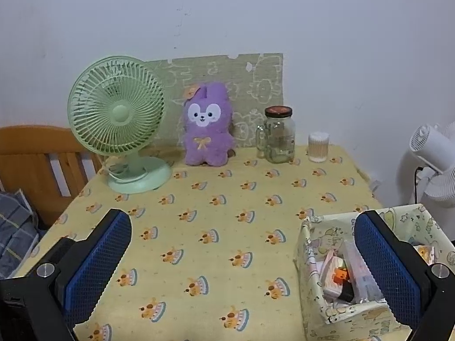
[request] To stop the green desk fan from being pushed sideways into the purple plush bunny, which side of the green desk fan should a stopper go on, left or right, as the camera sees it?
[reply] Right
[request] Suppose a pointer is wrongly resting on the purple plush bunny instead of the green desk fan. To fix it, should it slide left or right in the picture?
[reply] Left
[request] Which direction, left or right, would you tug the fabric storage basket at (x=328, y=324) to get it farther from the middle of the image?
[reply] Right
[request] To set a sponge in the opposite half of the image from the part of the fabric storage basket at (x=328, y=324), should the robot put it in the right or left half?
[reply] Left
